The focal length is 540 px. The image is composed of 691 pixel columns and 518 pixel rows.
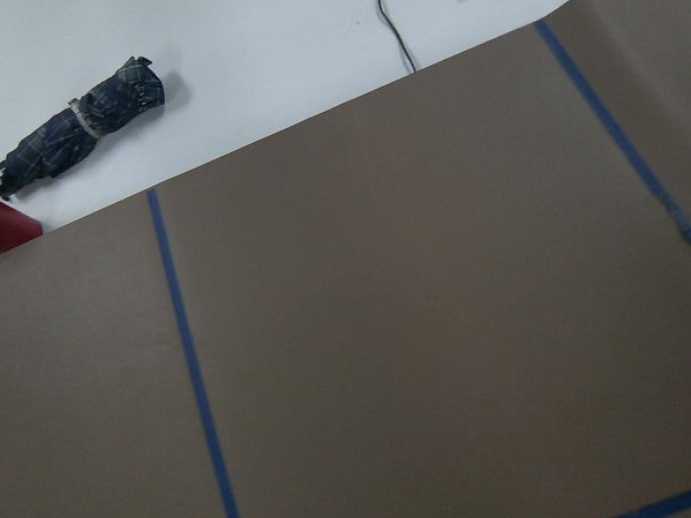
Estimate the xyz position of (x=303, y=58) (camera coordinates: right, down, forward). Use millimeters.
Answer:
(-43, -210, 562)

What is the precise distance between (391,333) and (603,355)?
152 mm

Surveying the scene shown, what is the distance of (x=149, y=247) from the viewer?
19.39 inches

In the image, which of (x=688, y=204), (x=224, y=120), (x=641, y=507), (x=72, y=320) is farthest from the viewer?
(x=224, y=120)

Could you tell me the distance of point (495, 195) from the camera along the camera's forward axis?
43.7cm

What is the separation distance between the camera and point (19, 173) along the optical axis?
1.908ft

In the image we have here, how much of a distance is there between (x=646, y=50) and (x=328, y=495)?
0.44 m

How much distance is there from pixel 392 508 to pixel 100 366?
0.27m

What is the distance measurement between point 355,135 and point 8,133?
16.49 inches

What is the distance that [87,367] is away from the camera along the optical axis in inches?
18.32

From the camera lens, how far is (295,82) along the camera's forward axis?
0.55 m

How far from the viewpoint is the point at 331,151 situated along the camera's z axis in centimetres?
48.5

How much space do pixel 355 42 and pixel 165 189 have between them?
245mm

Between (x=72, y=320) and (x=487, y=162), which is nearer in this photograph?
(x=487, y=162)

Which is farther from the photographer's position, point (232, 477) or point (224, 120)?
point (224, 120)

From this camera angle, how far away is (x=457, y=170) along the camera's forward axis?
452mm

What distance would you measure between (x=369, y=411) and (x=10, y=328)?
0.34 m

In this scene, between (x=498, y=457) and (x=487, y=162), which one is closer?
(x=498, y=457)

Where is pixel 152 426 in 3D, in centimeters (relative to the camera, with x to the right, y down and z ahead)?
(-15.6, 13.5, 43.5)

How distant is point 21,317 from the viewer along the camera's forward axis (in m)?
0.50

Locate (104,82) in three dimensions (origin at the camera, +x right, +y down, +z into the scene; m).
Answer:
(-0.255, -0.187, 0.569)

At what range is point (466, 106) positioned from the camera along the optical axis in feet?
1.54

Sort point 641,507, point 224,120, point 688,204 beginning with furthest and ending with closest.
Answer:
point 224,120
point 688,204
point 641,507
